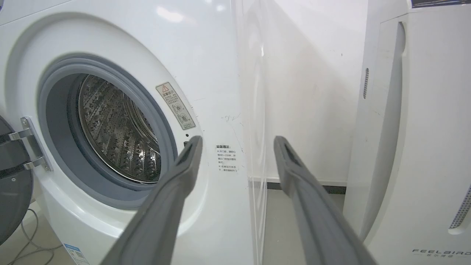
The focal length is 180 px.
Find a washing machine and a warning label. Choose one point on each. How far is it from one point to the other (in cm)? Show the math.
Washing machine: at (120, 79), depth ≈ 29.7 cm
Warning label: at (164, 88), depth ≈ 28.6 cm
Gap across the image ≈ 8.1 cm
Depth gap = 29.7 − 28.6 = 1.1 cm
Total distance = √(gap across the image² + depth gap²) = √(8.1² + 1.1²) = 8.2 cm
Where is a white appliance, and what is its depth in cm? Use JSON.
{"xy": [407, 198], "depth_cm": 40.5}
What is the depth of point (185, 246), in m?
0.389
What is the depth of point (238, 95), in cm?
24.5
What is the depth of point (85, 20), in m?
0.271
